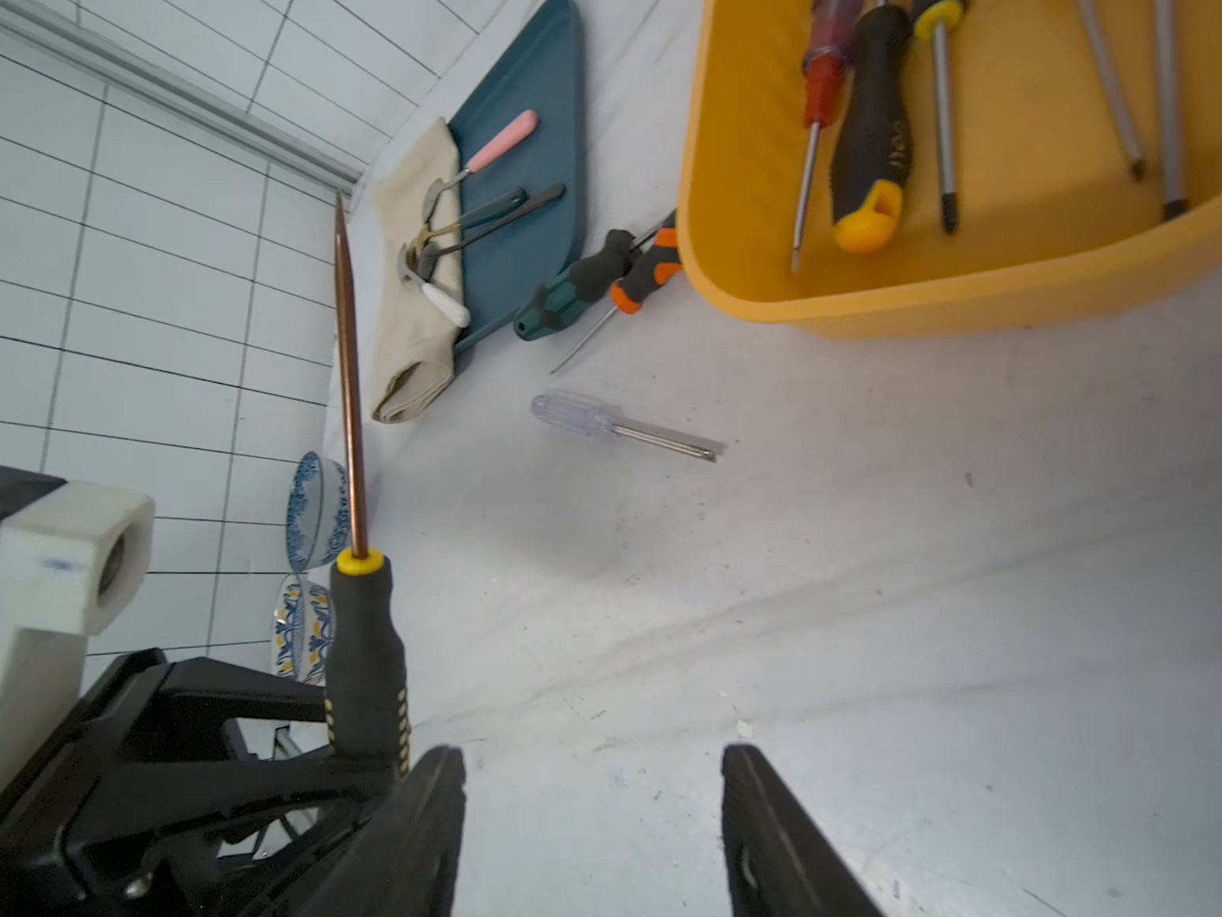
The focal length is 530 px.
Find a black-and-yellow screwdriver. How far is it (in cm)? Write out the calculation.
Location: (872, 159)
Opposite edges: (844, 122), (911, 133)
Size in the image = sqrt((911 - 844)^2 + (133 - 122)^2) = 68 px
True size ≈ 2.4 cm
Distance from the camera = focal length * true size / size in the image = 530 * 2.4 / 68 = 18.7 cm
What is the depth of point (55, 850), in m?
0.122
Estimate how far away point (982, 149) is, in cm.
18.6
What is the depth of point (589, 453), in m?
0.325
